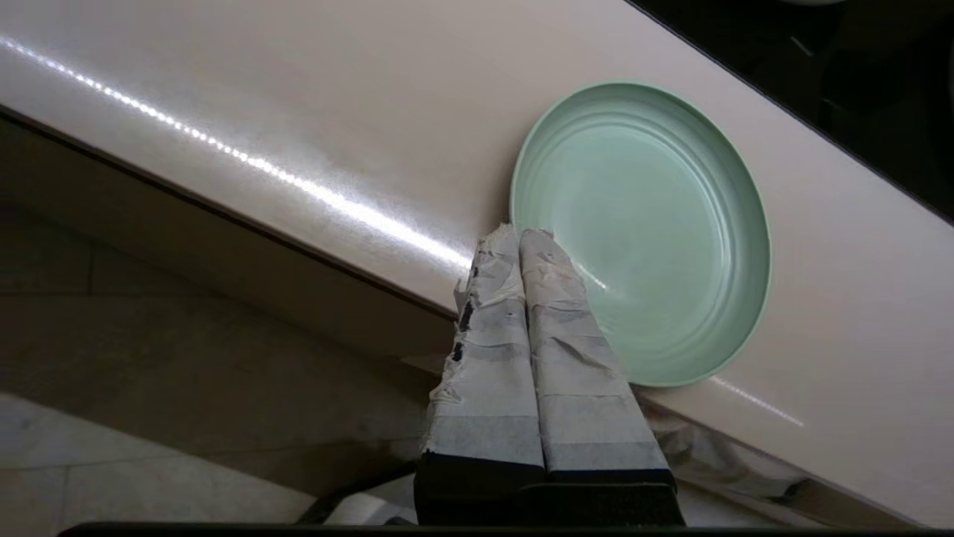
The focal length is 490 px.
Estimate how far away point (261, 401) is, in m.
1.038
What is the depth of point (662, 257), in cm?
32.7
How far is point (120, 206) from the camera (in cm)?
31.9
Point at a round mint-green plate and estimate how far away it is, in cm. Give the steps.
Pixel: (634, 180)
Edge pixels: (561, 101), (743, 346)
Span in the image = √((743 − 561)² + (346 − 101)²) = 305 px
Actual span ≈ 19.4 cm
Distance = focal length × actual span / span in the image = 490 × 19.4 / 305 = 31.2 cm
